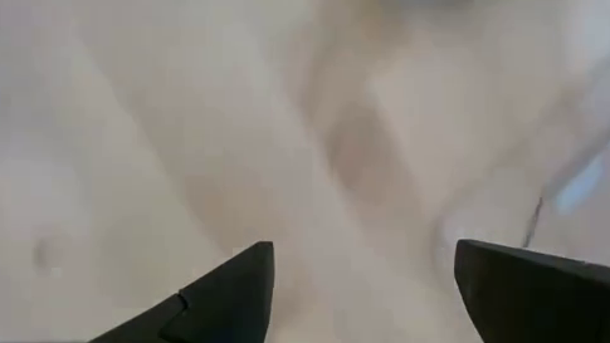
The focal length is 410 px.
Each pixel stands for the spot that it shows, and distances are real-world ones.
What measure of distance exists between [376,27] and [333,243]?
0.147 meters

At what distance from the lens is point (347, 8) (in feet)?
0.888

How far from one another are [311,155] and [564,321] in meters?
0.218

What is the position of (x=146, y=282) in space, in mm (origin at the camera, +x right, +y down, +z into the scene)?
(-101, 71, 266)

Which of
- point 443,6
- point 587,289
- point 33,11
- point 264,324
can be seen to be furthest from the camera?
point 443,6

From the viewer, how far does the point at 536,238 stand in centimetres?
29.6

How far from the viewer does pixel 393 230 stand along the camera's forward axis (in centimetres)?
28.3

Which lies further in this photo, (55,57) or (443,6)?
(443,6)

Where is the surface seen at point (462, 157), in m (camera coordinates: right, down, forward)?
(0.112, -0.010, 0.286)

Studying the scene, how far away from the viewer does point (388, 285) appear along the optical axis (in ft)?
0.935

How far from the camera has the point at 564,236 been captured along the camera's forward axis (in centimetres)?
29.9

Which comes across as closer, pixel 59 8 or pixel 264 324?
pixel 264 324

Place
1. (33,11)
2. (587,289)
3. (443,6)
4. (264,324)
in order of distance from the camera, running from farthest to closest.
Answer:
(443,6) > (33,11) > (264,324) > (587,289)

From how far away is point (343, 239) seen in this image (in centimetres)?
27.9

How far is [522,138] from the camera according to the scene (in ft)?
0.954

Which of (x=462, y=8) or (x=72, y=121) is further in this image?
(x=462, y=8)

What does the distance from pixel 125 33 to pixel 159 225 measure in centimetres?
11.8

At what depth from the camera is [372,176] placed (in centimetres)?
27.9

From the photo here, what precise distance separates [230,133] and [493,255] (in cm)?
20.6

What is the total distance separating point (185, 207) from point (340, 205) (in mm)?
101

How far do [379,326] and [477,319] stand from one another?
0.209 m

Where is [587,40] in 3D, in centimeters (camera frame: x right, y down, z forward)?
(20.9, -9.7, 29.2)

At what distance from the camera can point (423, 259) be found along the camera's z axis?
28.7cm
